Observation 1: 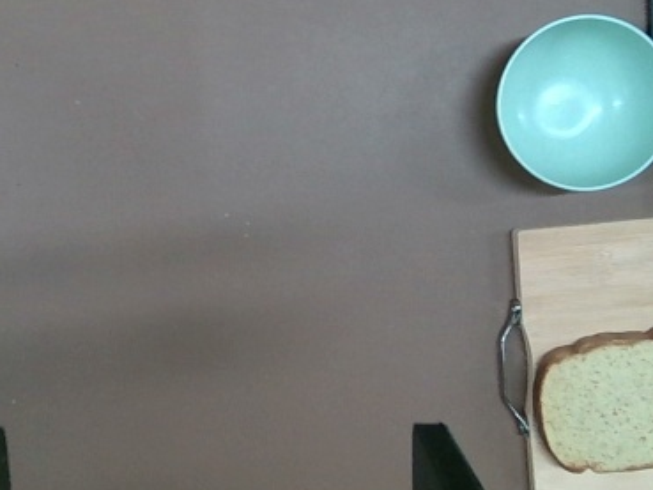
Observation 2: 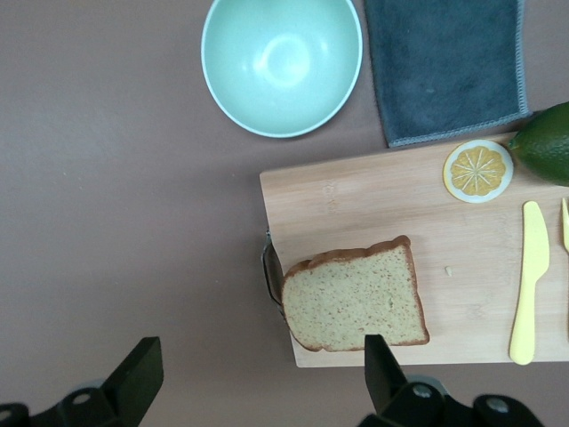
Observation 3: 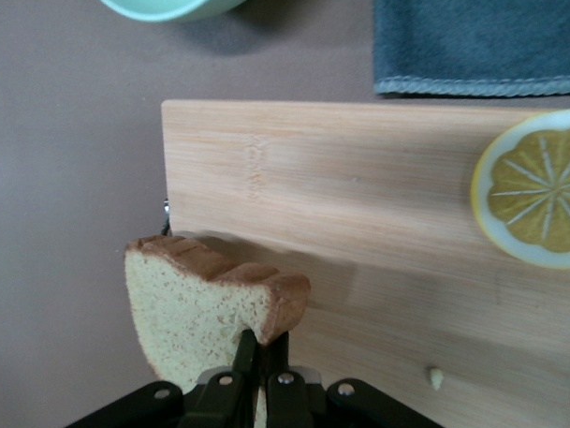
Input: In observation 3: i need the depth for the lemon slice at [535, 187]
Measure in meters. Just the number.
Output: 0.133
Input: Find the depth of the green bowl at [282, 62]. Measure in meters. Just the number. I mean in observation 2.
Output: 0.319
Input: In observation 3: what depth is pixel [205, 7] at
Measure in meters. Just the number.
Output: 0.147
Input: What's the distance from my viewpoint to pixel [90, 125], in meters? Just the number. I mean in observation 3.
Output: 0.278
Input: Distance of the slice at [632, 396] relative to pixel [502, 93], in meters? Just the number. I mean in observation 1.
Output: 0.268
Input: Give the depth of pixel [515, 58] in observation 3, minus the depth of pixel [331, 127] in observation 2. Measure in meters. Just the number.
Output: -0.203
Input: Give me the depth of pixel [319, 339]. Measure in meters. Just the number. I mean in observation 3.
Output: 0.202
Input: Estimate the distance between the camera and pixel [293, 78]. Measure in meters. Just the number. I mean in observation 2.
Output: 0.320
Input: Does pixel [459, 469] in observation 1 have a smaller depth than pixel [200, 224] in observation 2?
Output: Yes.
